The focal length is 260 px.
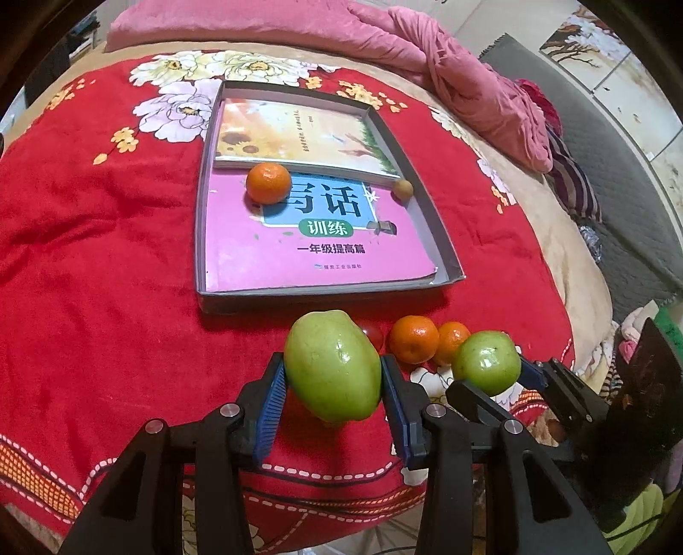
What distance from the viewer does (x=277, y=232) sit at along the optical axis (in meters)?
0.21

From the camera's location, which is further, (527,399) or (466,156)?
(466,156)

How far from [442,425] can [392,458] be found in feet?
0.46

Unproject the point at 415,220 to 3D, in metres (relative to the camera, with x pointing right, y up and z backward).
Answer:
(0.090, 0.081, -0.282)

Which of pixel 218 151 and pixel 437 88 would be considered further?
pixel 437 88

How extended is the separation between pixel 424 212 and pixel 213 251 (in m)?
0.22

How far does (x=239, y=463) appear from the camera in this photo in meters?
0.06

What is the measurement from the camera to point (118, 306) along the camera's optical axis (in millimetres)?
137

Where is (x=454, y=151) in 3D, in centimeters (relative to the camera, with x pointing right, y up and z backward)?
(21.8, 25.9, -39.9)

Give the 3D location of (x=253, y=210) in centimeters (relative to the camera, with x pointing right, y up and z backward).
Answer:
(-7.0, 6.9, -21.0)

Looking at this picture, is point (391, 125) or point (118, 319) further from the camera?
point (391, 125)

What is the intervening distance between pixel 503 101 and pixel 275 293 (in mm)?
776

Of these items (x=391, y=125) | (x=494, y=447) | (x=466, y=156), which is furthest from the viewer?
(x=466, y=156)

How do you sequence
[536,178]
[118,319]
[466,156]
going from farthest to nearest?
[536,178] > [466,156] > [118,319]

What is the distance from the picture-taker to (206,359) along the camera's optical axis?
153mm

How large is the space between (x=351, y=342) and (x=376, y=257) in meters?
0.15

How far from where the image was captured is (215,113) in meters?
0.22

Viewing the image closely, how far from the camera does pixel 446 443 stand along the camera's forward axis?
0.06 m

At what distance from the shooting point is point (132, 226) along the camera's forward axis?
167 mm

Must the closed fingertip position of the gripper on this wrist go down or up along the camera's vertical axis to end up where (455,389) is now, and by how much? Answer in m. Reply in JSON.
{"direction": "down", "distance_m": 0.020}

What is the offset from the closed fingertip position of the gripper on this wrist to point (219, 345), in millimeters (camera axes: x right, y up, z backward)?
(-77, -1, -29)

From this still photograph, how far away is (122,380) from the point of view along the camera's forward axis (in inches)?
4.80

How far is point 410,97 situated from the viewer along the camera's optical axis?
45.0 cm

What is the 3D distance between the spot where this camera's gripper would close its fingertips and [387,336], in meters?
0.10

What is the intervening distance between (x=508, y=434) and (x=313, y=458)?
140mm

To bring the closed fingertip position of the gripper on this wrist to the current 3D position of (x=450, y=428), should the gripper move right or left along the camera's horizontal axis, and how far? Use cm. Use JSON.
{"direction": "right", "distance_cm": 3.5}
